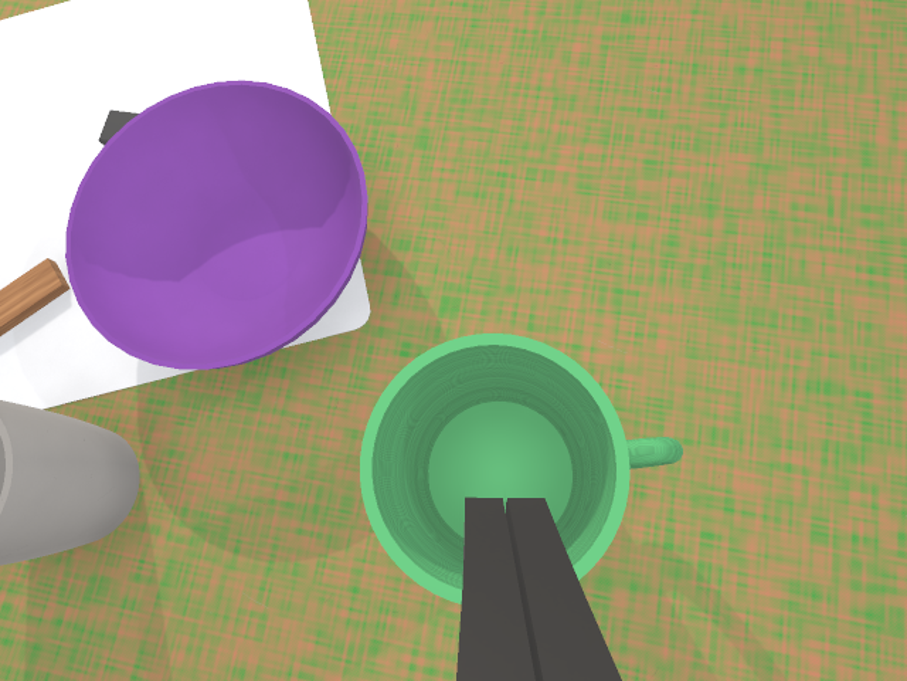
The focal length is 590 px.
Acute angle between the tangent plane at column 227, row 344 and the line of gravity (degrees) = 49
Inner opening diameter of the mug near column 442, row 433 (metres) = 0.088
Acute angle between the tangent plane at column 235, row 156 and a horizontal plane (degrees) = 36
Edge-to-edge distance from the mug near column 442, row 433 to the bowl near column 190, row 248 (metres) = 0.072
